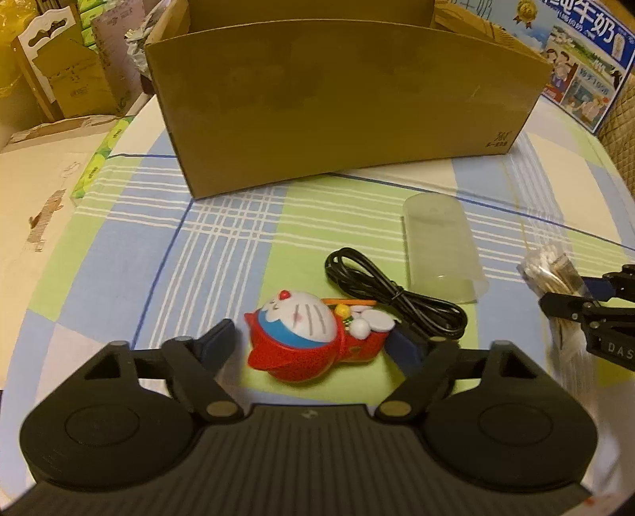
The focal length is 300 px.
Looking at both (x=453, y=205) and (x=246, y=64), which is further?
(x=453, y=205)

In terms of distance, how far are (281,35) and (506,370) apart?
173 millimetres

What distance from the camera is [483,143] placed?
0.793ft

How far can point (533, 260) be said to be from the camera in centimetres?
18.3

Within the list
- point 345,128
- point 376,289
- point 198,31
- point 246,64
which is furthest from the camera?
point 198,31

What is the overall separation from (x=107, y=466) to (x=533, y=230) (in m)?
0.31

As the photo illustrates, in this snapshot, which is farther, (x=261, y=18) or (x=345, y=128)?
(x=261, y=18)

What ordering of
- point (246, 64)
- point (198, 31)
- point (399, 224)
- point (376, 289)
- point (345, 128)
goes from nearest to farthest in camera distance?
1. point (246, 64)
2. point (376, 289)
3. point (345, 128)
4. point (399, 224)
5. point (198, 31)

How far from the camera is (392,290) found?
0.530ft

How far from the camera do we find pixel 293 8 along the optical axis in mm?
255

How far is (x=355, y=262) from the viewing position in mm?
190

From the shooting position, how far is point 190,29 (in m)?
0.24

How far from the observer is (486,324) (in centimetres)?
17.0

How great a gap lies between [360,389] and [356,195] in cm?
13.9

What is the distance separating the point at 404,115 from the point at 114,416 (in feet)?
0.74

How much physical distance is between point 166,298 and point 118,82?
97.5 centimetres

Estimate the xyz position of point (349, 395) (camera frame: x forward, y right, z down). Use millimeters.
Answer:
(146, 21, 77)

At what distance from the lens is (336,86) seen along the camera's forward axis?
0.515 feet

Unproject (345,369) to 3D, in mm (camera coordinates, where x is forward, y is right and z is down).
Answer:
(154, 19, 65)

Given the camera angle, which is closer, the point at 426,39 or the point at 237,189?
the point at 426,39

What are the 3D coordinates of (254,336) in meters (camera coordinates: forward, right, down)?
(0.124, -0.024, 0.037)

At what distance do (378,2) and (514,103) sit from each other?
0.693ft

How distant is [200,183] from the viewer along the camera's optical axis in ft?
0.65
